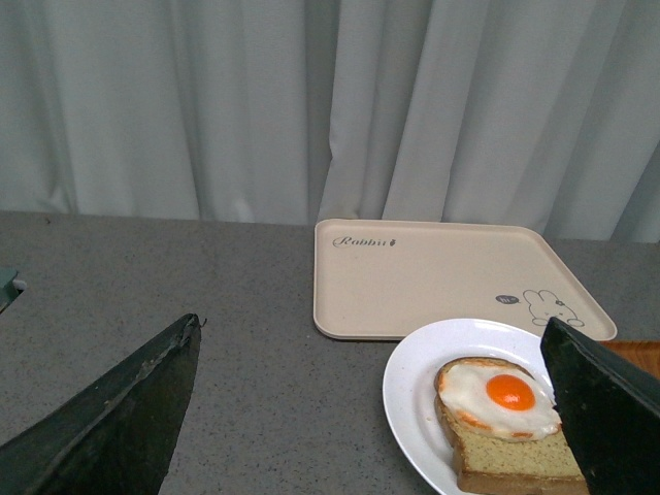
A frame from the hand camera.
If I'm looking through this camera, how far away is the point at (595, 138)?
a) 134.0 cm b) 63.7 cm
b

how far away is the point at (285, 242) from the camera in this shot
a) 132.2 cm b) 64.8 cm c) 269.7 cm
b

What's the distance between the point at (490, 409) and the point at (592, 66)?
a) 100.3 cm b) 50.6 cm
b

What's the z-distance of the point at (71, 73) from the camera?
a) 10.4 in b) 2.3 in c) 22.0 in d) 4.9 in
c

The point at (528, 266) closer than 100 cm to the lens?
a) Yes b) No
a

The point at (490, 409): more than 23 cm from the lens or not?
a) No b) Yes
b

